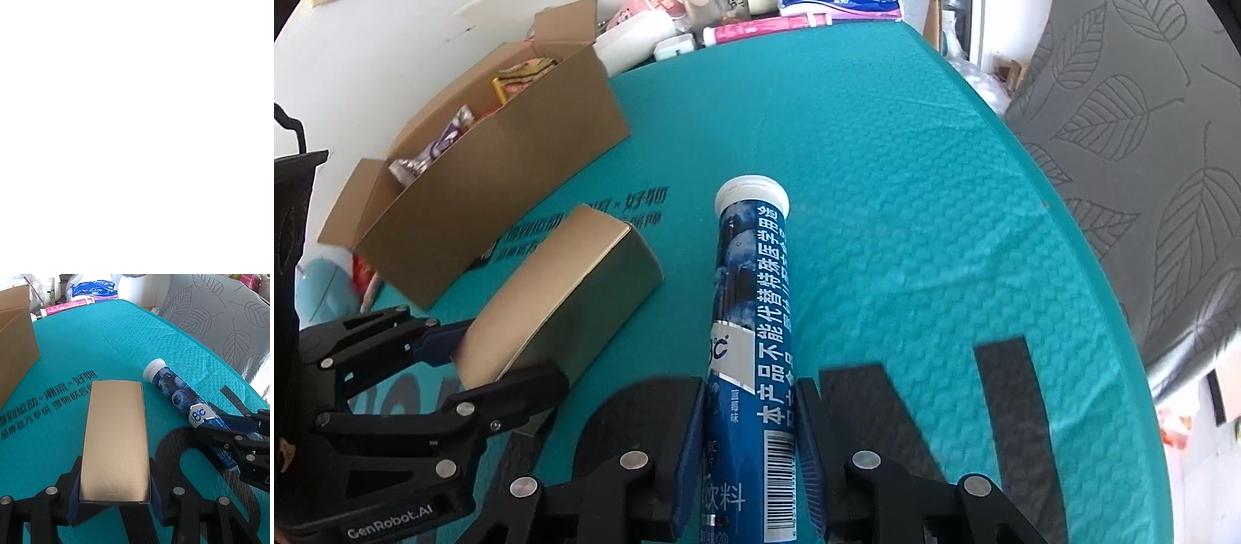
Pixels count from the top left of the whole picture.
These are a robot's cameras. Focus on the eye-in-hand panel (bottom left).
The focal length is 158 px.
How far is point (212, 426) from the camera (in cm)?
12.4
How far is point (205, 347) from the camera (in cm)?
24.6
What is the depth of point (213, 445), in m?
0.12
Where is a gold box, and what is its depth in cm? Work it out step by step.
Pixel: (116, 436)
Opposite edges: (83, 442), (147, 442)
Size in pixels = 147 - 83 = 64 px
Real size: about 4.3 cm
Distance from the camera = focal length * real size / size in pixels = 158 * 4.3 / 64 = 10.6 cm
